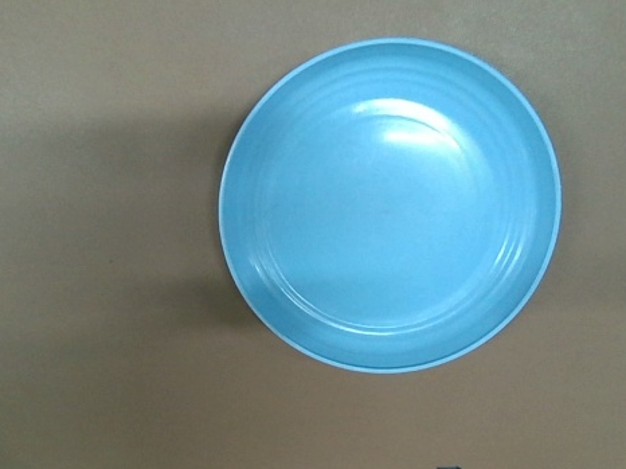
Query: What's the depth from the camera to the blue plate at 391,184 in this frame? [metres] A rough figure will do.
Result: 0.31 m.
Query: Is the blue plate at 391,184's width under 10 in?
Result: Yes.
